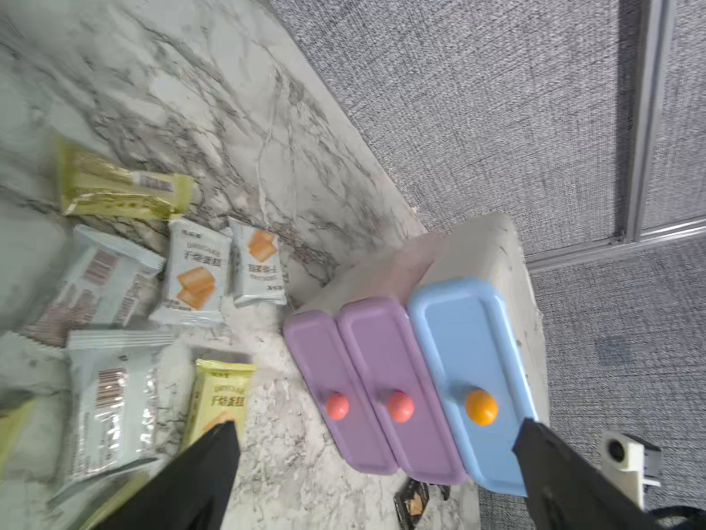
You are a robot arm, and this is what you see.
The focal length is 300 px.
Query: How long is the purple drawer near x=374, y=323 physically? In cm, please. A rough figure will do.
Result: Around 19 centimetres
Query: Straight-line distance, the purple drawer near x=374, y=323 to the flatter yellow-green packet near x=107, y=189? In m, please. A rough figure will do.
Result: Around 0.21 metres
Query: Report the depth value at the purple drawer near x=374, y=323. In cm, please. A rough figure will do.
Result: Around 26 centimetres
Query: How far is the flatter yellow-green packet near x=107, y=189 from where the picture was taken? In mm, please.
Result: Around 196 millimetres
